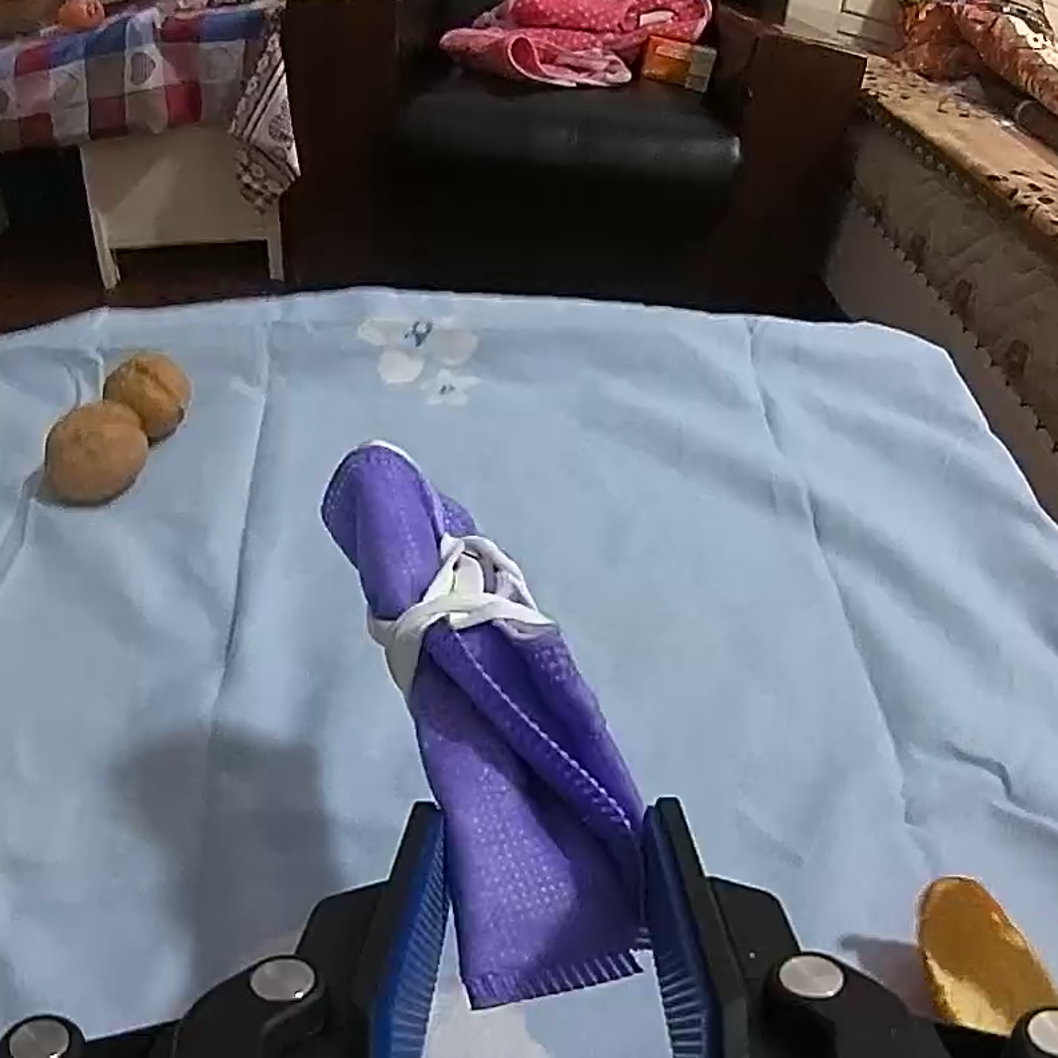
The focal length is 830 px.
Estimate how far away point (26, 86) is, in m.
0.977
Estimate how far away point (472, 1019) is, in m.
0.171
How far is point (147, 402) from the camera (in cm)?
27.3
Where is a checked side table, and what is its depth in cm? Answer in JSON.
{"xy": [24, 103], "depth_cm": 99.9}
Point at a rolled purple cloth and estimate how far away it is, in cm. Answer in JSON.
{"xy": [485, 677], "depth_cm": 12.1}
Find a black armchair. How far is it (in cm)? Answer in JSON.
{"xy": [569, 138], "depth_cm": 113.7}
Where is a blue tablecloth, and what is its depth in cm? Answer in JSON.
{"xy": [24, 731], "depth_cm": 20.3}
